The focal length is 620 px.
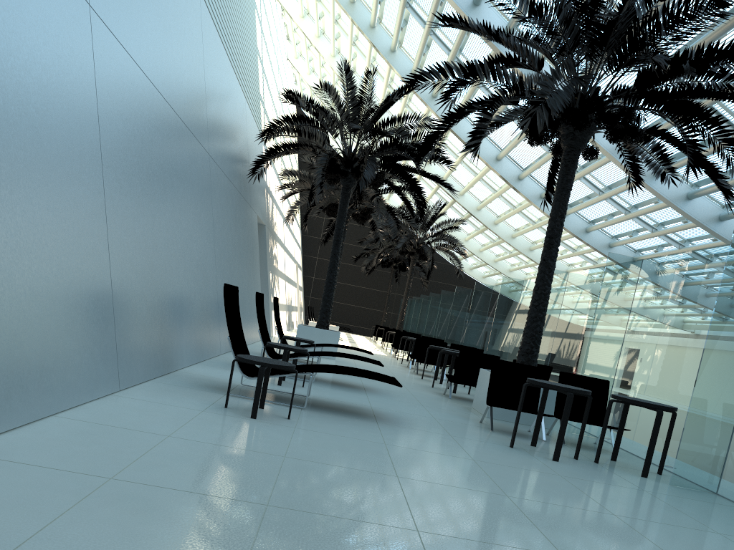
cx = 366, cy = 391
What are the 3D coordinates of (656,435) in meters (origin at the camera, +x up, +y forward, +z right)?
(-0.46, 6.49, 3.01)

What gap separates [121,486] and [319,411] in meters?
3.64

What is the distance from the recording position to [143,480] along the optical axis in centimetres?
334

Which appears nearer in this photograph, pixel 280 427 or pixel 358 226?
pixel 280 427

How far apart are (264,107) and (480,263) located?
19.3 m

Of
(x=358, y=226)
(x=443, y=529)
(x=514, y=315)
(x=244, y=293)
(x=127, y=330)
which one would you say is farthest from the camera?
(x=358, y=226)

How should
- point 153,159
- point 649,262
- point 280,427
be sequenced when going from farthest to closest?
1. point 649,262
2. point 153,159
3. point 280,427

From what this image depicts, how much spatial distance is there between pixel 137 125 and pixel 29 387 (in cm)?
366

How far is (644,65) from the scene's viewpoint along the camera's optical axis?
26.3ft

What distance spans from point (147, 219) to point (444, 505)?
4.69 m

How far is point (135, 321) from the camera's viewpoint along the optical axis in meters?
6.19

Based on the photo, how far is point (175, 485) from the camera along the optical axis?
336 cm

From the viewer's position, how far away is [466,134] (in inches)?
800

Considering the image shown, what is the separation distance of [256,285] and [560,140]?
8.76 metres

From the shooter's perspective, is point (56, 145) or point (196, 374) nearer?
point (56, 145)

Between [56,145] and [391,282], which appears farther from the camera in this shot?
[391,282]

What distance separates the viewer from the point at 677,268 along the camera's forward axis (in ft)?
26.0

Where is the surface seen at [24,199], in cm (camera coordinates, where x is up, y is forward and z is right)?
(124, 403, -221)

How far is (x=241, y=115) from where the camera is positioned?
14209 millimetres

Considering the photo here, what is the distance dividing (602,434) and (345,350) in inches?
510

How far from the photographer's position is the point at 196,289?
353 inches

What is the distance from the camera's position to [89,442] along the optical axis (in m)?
3.85

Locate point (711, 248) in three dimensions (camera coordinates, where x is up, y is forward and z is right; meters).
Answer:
(1.66, 7.27, 4.00)
